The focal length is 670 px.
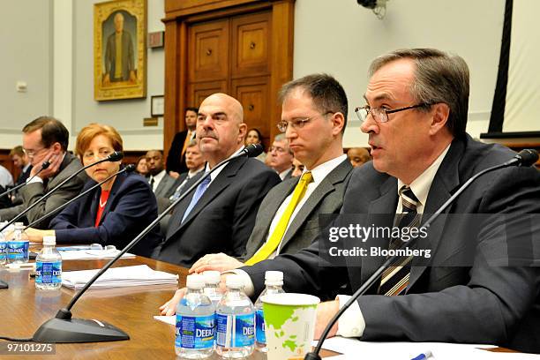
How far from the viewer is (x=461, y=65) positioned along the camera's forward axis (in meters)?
1.81

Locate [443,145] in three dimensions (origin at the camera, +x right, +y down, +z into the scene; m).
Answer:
(0.48, -0.10, 1.83)

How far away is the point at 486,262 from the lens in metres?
1.51

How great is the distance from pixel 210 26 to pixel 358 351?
7.49m

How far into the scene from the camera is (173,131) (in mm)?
8664

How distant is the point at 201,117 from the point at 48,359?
7.21ft

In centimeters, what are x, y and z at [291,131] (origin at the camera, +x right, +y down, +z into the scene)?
(9, -20, 272)

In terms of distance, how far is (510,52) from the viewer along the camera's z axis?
536 centimetres

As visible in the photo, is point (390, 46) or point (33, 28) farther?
point (33, 28)

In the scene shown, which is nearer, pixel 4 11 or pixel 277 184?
pixel 277 184

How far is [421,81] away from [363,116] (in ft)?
0.92

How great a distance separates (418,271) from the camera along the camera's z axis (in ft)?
5.35

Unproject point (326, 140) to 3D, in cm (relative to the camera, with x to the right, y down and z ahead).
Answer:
(23, -16, 271)

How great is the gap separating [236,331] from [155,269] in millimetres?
1188

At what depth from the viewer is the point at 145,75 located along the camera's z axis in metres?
9.16

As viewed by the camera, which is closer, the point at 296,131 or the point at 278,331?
the point at 278,331

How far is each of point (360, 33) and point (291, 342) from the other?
19.0 feet

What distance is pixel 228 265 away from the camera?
2.00 metres

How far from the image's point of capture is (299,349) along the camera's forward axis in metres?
1.18

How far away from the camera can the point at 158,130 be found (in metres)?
9.02

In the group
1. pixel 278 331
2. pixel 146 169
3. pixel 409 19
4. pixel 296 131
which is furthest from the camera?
pixel 146 169

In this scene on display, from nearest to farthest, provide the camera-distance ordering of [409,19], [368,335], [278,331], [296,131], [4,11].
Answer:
[278,331]
[368,335]
[296,131]
[409,19]
[4,11]

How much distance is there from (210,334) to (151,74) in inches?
322
